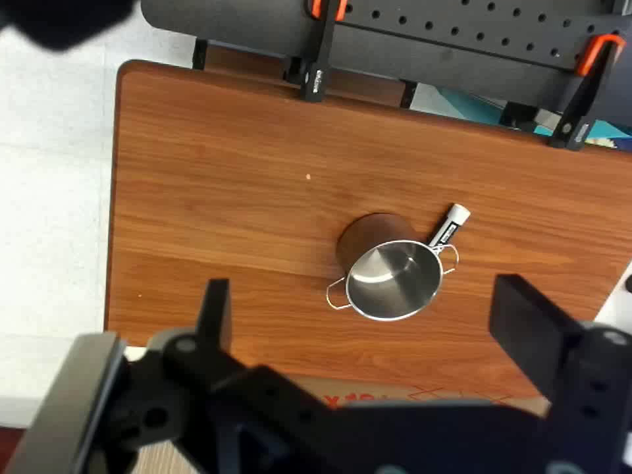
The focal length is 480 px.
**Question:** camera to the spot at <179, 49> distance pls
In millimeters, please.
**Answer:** Looks like 1113 mm.

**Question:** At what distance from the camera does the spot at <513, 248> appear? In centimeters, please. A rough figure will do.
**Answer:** Around 56 cm.

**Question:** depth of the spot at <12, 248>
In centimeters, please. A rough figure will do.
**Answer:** It's roughly 129 cm from the lens.

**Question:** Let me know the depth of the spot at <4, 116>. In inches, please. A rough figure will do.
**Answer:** Somewhere near 44 in.

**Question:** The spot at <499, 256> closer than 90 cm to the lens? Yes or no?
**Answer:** Yes.

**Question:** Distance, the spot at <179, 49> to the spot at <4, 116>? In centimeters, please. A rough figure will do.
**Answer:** About 46 cm apart.

